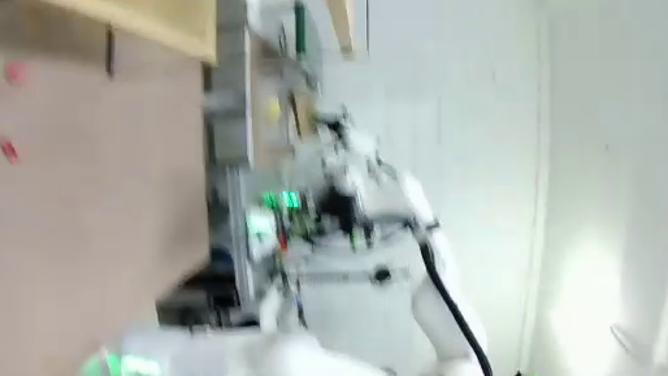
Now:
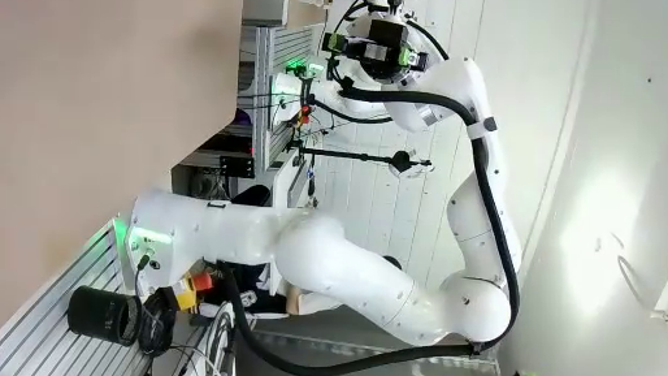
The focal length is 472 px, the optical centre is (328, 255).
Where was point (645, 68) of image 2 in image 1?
[601, 141]
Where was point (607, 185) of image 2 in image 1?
[586, 257]
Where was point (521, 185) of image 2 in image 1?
[506, 276]
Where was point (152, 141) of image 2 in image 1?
[131, 278]
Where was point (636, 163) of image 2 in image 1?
[608, 229]
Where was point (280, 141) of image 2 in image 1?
[261, 270]
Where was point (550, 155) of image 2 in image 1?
[528, 241]
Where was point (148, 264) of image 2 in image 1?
out of view
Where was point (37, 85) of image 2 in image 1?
[27, 234]
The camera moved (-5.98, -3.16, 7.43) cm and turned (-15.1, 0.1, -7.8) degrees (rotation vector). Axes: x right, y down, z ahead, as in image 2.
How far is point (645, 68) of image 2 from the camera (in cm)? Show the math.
Same point in image 1: (601, 141)
Lens distortion: too large to triangulate
Estimated depth: about 198.2 cm
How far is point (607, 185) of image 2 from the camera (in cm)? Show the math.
Same point in image 1: (586, 257)
Lens distortion: too large to triangulate
Estimated depth: about 236.6 cm
